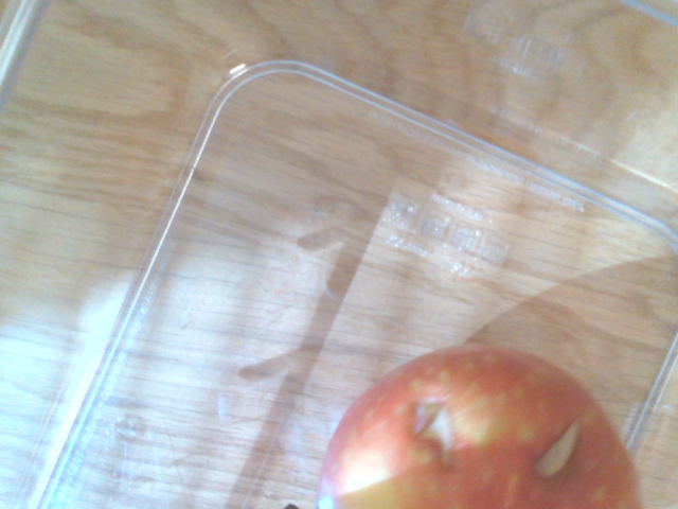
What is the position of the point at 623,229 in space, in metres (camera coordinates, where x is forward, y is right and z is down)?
(0.255, 0.111, -0.007)

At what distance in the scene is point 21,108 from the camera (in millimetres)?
234

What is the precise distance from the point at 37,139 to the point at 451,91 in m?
0.154

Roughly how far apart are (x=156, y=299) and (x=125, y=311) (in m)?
0.012

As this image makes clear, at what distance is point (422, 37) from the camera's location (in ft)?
0.801

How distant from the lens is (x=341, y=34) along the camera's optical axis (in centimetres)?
24.3

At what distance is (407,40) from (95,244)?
0.456ft

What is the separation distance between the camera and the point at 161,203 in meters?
0.239

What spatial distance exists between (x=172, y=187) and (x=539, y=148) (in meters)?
0.141

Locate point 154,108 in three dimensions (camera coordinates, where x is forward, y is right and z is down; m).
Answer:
(0.236, -0.068, -0.051)

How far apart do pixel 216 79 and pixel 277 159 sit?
0.036 meters

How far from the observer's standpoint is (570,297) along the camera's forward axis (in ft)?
0.837

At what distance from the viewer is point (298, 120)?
0.801ft

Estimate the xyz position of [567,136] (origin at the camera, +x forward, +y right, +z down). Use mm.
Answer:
(251, 88, -44)

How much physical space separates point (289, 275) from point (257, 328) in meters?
0.024

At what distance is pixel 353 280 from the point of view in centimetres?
24.9

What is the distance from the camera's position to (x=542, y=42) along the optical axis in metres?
0.247

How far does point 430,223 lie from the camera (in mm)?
250
